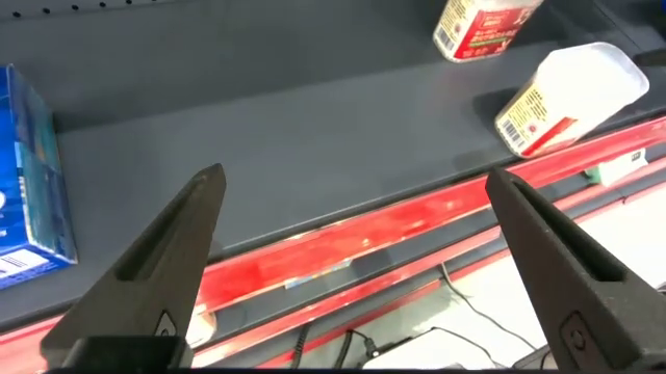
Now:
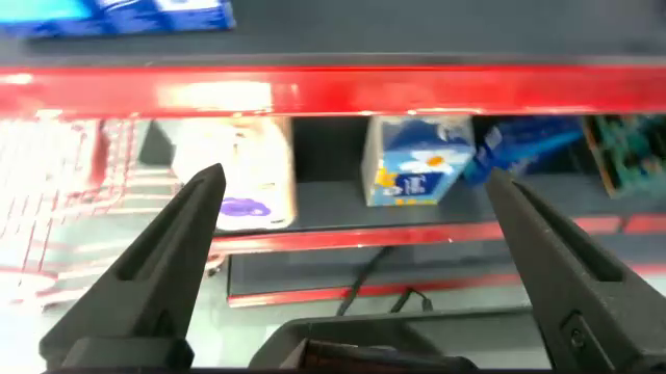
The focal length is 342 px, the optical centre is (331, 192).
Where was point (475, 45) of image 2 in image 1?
[333, 202]
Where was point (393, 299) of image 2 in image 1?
[337, 347]
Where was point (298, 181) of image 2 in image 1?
hidden
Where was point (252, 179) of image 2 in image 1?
hidden
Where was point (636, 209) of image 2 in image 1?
hidden
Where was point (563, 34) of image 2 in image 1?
[406, 166]
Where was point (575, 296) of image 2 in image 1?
on the gripper
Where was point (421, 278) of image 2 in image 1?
[357, 315]
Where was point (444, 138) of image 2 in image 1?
hidden
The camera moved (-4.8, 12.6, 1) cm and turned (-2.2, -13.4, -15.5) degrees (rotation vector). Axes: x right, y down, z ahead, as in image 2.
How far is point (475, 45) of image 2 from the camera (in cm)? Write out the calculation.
Same point in image 1: (333, 202)
Lens distortion: small
Corrected for the turn = (333, 202) rotated by (2.2, 13.4, 15.5) degrees = (413, 200)
Parallax in y = 200 - 45 = 155 px
Pixels from centre = 200 - 192 = 8 px
Depth = (focal length * move down - pixels from centre * move ahead) / parallax = (342 * 12.6 - 8 * 1) / 155 = (4309.2 - 8) / 155 = 4301.2 / 155 = 27.7 cm
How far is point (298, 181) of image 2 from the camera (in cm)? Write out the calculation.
Same point in image 1: hidden, so can't triangulate
Estimated depth: about 68.6 cm
